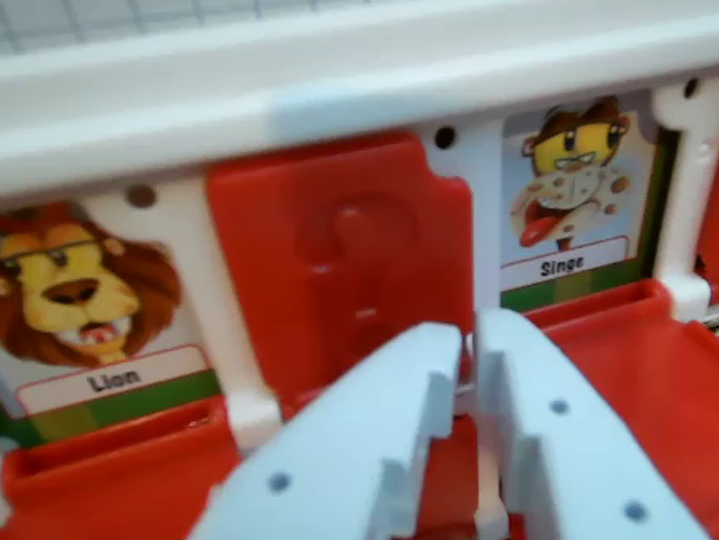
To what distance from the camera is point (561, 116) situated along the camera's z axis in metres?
0.066

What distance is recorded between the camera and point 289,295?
6.2 centimetres

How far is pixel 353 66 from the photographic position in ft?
0.169

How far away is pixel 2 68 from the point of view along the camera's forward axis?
0.158ft

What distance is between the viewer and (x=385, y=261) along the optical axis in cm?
6.2

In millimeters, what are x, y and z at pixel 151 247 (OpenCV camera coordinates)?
(-23, -2, 64)

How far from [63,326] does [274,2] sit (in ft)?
0.141

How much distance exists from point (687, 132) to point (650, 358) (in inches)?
1.14

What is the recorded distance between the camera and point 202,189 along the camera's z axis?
57 millimetres

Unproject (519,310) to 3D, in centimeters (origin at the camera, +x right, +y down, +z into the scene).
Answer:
(2.4, 0.6, 8.2)

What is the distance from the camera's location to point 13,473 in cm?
6.7

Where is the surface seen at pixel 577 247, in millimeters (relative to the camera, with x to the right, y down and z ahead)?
(31, -3, 78)

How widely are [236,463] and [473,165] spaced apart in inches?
1.74

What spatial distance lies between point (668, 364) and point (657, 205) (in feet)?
0.077

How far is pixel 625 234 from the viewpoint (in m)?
0.078

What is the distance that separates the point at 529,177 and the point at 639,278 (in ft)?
0.096

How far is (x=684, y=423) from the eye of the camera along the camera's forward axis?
6.0cm
